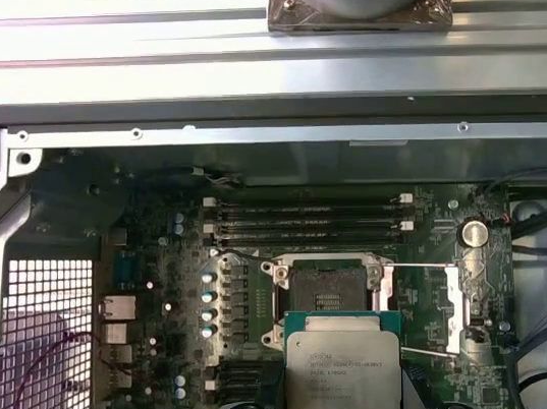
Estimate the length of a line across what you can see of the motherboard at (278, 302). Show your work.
Actual size ≈ 30.1 cm
Edges: (104, 301), (512, 304)
Size in the image = √((512 - 104)² + (304 - 301)²) = 408 px
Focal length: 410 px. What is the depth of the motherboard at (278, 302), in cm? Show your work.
Distance from the camera = focal length · actual size / size in the image = 410 · 30.1 / 408 = 30.2 cm
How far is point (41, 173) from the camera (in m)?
0.19
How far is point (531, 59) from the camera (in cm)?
33.7
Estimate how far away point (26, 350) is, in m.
0.22
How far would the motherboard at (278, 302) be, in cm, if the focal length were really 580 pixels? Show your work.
Distance from the camera = focal length · actual size / size in the image = 580 · 30.1 / 408 = 42.8 cm
